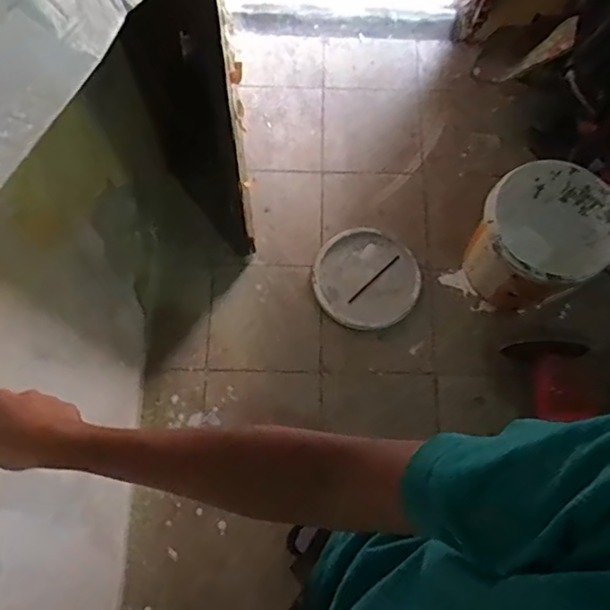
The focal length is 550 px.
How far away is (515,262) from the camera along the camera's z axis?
1.29 metres

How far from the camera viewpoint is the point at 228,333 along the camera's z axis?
4.942ft

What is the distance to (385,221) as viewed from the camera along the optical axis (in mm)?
1690

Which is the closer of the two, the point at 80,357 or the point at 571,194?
the point at 80,357

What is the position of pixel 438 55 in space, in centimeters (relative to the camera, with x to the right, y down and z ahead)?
(44.5, -83.2, 184.2)

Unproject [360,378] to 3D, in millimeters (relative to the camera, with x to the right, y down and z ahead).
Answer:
(146, 196, 1468)

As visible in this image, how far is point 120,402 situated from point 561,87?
1.35m

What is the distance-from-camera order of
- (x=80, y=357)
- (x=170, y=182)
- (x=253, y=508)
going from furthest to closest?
(x=170, y=182) → (x=80, y=357) → (x=253, y=508)

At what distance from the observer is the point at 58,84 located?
259mm

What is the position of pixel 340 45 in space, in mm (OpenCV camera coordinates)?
(111, -818, 1742)

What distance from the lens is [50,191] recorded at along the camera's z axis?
92.2 centimetres

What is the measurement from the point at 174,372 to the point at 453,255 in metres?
0.91

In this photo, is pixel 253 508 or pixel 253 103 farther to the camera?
pixel 253 103

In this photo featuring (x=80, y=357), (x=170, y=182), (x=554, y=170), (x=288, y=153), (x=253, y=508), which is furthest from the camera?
(x=288, y=153)

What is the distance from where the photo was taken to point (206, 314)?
1.52m

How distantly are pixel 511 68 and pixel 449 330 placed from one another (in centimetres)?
82.0

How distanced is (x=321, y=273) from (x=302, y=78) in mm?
695

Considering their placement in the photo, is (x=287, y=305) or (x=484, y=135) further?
(x=484, y=135)

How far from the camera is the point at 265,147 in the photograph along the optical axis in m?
1.71

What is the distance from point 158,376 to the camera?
4.717ft

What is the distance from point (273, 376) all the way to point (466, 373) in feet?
1.80

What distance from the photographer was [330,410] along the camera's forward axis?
1.47m

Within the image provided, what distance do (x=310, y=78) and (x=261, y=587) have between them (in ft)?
4.78
